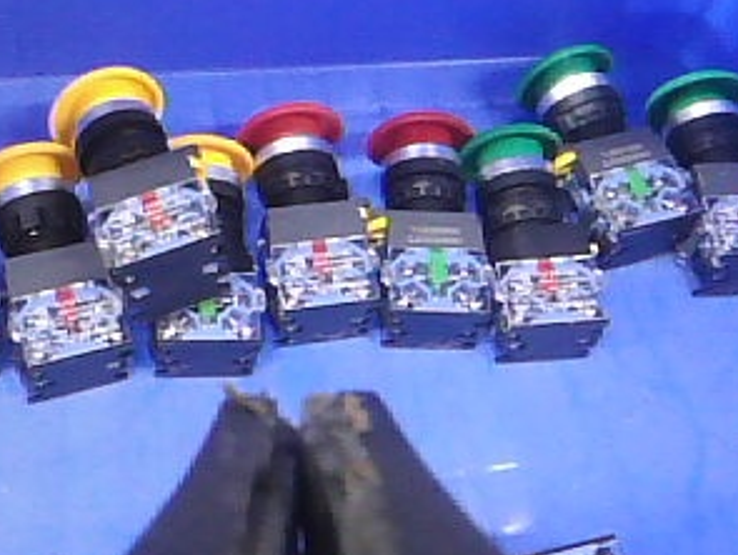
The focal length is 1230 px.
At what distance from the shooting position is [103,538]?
1.197ft

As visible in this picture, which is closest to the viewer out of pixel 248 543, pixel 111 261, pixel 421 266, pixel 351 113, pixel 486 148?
pixel 248 543

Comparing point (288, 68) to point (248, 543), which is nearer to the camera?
point (248, 543)

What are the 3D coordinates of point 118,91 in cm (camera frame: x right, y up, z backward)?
(-8.0, 6.0, -38.8)

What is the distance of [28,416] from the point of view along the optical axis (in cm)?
38.0

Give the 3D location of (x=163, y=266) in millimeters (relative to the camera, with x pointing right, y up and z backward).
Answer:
(-60, 3, -356)

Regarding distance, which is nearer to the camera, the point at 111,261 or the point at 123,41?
the point at 111,261

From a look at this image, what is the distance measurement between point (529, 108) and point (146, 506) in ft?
0.676

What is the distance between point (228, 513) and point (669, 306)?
14.55 inches

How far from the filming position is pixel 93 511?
0.369 metres

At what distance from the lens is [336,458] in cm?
9.9

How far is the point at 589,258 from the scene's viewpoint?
1.348 ft

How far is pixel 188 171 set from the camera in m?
0.367

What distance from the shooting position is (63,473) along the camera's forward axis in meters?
0.373

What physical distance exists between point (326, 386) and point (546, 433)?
73 millimetres

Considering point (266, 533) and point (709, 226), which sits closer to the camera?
point (266, 533)

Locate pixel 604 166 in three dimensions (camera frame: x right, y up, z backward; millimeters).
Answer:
(81, 39, -432)

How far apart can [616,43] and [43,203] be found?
0.241m

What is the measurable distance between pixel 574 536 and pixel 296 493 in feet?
0.975

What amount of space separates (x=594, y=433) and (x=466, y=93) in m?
0.144

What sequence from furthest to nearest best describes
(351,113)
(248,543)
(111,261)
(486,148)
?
(351,113) > (486,148) > (111,261) > (248,543)

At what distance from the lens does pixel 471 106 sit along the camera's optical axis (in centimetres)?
47.6

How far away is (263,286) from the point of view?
15.85 inches
